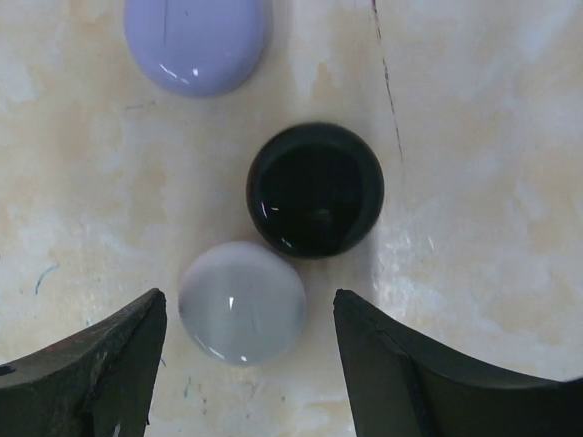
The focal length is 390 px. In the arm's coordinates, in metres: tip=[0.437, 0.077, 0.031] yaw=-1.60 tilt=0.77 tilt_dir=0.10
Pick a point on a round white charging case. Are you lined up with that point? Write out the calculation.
Round white charging case: at (241, 302)
Spot straight below the gripper: (253, 296)
Error right in the picture ~ -0.004 m
Error up in the picture ~ -0.001 m
Picture right, in the arm's axes = (cos(yaw), sin(yaw)) = (cos(-1.60), sin(-1.60)) = (-0.029, -1.000)
Picture up, in the arm's axes = (-sin(yaw), cos(yaw)) = (1.000, -0.029)
Move = error right * picture right + error up * picture up = -0.004 * (-0.029, -1.000) + (-0.001) * (1.000, -0.029) = (-0.001, 0.004) m
Goal = tip + move = (0.437, 0.077) + (-0.001, 0.004) = (0.436, 0.081) m
Distance to move = sqrt((-0.001)**2 + 0.004**2) = 0.004 m
Lined up (within 0.02 m)? 0.004 < 0.02, so yes
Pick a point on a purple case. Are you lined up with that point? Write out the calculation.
Purple case: at (197, 45)
Spot straight below the gripper: (253, 296)
Error right in the picture ~ -0.019 m
Error up in the picture ~ 0.088 m
Picture right, in the arm's axes = (cos(yaw), sin(yaw)) = (cos(-1.60), sin(-1.60)) = (-0.029, -1.000)
Picture up, in the arm's axes = (-sin(yaw), cos(yaw)) = (1.000, -0.029)
Move = error right * picture right + error up * picture up = -0.019 * (-0.029, -1.000) + 0.088 * (1.000, -0.029) = (0.089, 0.016) m
Goal = tip + move = (0.437, 0.077) + (0.089, 0.016) = (0.526, 0.093) m
Distance to move = sqrt(0.089**2 + 0.016**2) = 0.090 m
Lined up (within 0.02 m)? 0.090 >= 0.02, so no
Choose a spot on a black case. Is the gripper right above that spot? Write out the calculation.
Black case: at (315, 190)
Spot straight below the gripper: (253, 296)
Error right in the picture ~ 0.022 m
Error up in the picture ~ 0.040 m
Picture right, in the arm's axes = (cos(yaw), sin(yaw)) = (cos(-1.60), sin(-1.60)) = (-0.029, -1.000)
Picture up, in the arm's axes = (-sin(yaw), cos(yaw)) = (1.000, -0.029)
Move = error right * picture right + error up * picture up = 0.022 * (-0.029, -1.000) + 0.040 * (1.000, -0.029) = (0.039, -0.023) m
Goal = tip + move = (0.437, 0.077) + (0.039, -0.023) = (0.476, 0.054) m
Distance to move = sqrt(0.039**2 + (-0.023)**2) = 0.045 m
Lined up (within 0.02 m)? 0.045 >= 0.02, so no
